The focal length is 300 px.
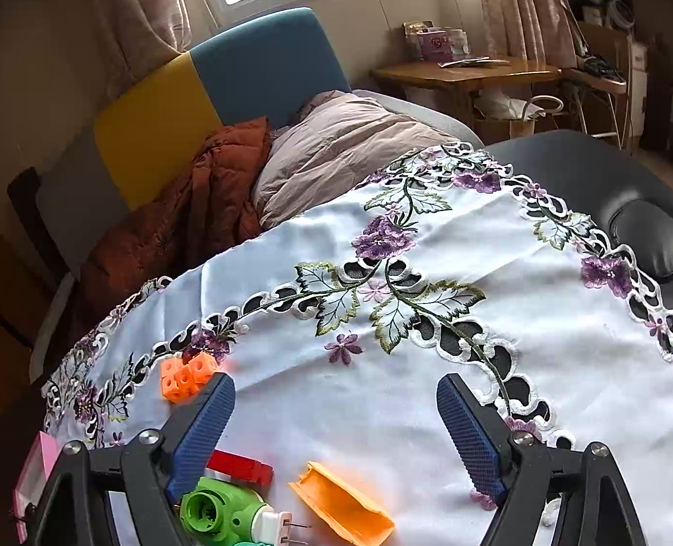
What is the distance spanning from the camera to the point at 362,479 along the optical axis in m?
0.155

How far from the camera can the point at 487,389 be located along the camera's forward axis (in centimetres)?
16.9

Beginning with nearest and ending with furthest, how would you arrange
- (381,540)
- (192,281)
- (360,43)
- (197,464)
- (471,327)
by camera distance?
(197,464), (381,540), (471,327), (192,281), (360,43)

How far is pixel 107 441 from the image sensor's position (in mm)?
213

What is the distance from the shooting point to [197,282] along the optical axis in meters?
0.347

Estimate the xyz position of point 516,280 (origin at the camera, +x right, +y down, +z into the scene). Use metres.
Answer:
(0.149, 0.004, 0.216)

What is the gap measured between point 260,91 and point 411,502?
0.883m

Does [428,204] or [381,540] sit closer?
[381,540]

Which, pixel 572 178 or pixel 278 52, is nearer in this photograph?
pixel 572 178

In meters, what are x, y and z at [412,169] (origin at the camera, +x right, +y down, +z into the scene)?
(0.104, -0.144, 0.383)

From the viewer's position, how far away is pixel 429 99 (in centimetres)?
80.7

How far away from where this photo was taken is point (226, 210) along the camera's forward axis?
530mm

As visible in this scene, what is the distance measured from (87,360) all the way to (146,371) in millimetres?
175

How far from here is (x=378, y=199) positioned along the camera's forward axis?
34.2 centimetres

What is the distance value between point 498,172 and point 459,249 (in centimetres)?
15.3

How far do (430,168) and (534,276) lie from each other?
209 mm

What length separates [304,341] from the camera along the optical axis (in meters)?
0.243

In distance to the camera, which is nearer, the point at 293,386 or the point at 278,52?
the point at 293,386

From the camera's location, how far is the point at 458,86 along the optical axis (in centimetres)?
59.0

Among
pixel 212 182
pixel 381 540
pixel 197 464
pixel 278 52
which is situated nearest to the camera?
pixel 197 464

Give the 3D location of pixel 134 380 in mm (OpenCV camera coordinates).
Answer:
(-230, 118, 264)

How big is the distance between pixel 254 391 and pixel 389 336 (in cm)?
11.8

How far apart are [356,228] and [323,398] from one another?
0.610 ft
